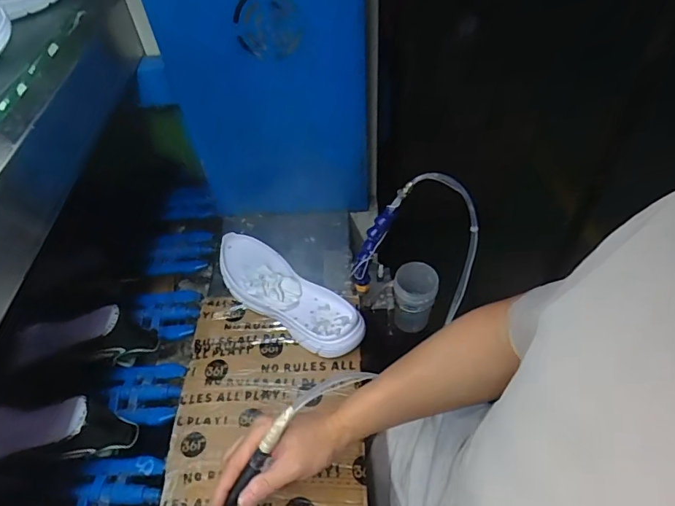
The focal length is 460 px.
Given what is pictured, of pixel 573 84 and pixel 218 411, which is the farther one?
pixel 573 84

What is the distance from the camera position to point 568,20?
760mm

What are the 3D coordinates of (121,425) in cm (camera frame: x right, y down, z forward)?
(-29.6, 23.7, 60.9)

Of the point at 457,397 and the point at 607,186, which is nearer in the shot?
the point at 457,397

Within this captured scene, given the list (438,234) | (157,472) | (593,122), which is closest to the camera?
(157,472)

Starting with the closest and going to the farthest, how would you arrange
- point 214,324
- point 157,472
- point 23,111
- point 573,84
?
point 23,111, point 157,472, point 214,324, point 573,84

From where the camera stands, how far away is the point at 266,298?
71.0 cm

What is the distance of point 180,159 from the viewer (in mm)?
885

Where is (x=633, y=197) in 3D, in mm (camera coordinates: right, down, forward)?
(799, -149, 1318)

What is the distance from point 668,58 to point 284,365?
1015 millimetres

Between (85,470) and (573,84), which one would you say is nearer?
(85,470)

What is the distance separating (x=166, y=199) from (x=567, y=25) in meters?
0.805

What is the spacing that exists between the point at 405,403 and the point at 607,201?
1.087 metres

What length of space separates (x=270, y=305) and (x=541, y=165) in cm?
76.7

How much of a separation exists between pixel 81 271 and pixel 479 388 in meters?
0.657

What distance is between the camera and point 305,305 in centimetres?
71.1

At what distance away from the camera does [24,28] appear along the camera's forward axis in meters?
0.572

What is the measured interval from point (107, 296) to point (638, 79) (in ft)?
3.769

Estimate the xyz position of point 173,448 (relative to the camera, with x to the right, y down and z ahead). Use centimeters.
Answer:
(-21.8, 25.9, 59.4)

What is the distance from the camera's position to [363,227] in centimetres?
97.9

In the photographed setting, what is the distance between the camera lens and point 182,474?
0.569 metres

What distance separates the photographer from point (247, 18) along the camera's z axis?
2.083ft

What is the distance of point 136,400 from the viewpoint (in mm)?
680
